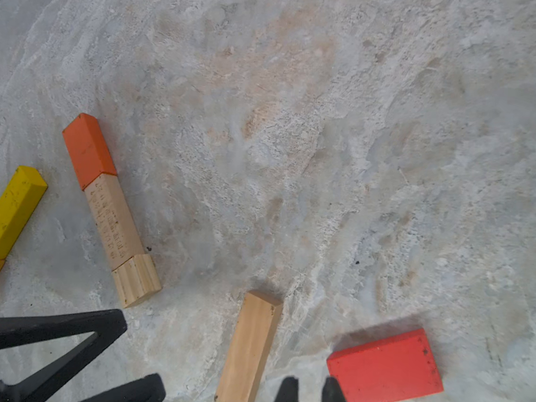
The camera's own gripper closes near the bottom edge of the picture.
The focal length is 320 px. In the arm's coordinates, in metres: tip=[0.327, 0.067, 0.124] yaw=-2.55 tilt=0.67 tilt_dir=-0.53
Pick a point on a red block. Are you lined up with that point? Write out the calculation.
Red block: pixel (385, 370)
Going straight down, the gripper lands at: (373, 322)
Error right in the image ~ 0.009 m
Error up in the image ~ -0.023 m
Image right, in the arm's axes = (cos(yaw), sin(yaw)) = (cos(-2.55), sin(-2.55)) = (-0.830, -0.558)
Image up, in the arm's axes = (-sin(yaw), cos(yaw)) = (0.558, -0.830)
Move = error right * image right + error up * image up = 0.009 * (-0.830, -0.558) + (-0.023) * (0.558, -0.830) = (-0.020, 0.014) m
New position = tip + move = (0.327, 0.067) + (-0.020, 0.014) = (0.307, 0.081) m
Distance to move = sqrt((-0.020)**2 + 0.014**2) = 0.024 m
Lined up (within 0.02 m)? 0.024 >= 0.02, so no
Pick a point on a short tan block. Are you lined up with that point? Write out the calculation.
Short tan block: pixel (262, 309)
Going straight down, the gripper lands at: (373, 322)
Error right in the image ~ -0.072 m
Error up in the image ~ 0.005 m
Image right, in the arm's axes = (cos(yaw), sin(yaw)) = (cos(-2.55), sin(-2.55)) = (-0.830, -0.558)
Image up, in the arm's axes = (-sin(yaw), cos(yaw)) = (0.558, -0.830)
Move = error right * image right + error up * image up = -0.072 * (-0.830, -0.558) + 0.005 * (0.558, -0.830) = (0.063, 0.036) m
New position = tip + move = (0.327, 0.067) + (0.063, 0.036) = (0.390, 0.103) m
Distance to move = sqrt(0.063**2 + 0.036**2) = 0.073 m
Lined up (within 0.02 m)? 0.073 >= 0.02, so no
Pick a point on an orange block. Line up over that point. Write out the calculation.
Orange block: pixel (84, 141)
Going straight down, the gripper lands at: (373, 322)
Error right in the image ~ -0.245 m
Error up in the image ~ 0.131 m
Image right, in the arm's axes = (cos(yaw), sin(yaw)) = (cos(-2.55), sin(-2.55)) = (-0.830, -0.558)
Image up, in the arm's axes = (-sin(yaw), cos(yaw)) = (0.558, -0.830)
Move = error right * image right + error up * image up = -0.245 * (-0.830, -0.558) + 0.131 * (0.558, -0.830) = (0.276, 0.028) m
New position = tip + move = (0.327, 0.067) + (0.276, 0.028) = (0.603, 0.095) m
Distance to move = sqrt(0.276**2 + 0.028**2) = 0.277 m
Lined up already (within 0.02 m)? 0.277 >= 0.02, so no
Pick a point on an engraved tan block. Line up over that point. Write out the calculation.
Engraved tan block: pixel (122, 246)
Going straight down, the gripper lands at: (373, 322)
Error right in the image ~ -0.196 m
Error up in the image ~ 0.045 m
Image right, in the arm's axes = (cos(yaw), sin(yaw)) = (cos(-2.55), sin(-2.55)) = (-0.830, -0.558)
Image up, in the arm's axes = (-sin(yaw), cos(yaw)) = (0.558, -0.830)
Move = error right * image right + error up * image up = -0.196 * (-0.830, -0.558) + 0.045 * (0.558, -0.830) = (0.188, 0.072) m
New position = tip + move = (0.327, 0.067) + (0.188, 0.072) = (0.515, 0.139) m
Distance to move = sqrt(0.188**2 + 0.072**2) = 0.201 m
Lined up already (within 0.02 m)? 0.201 >= 0.02, so no
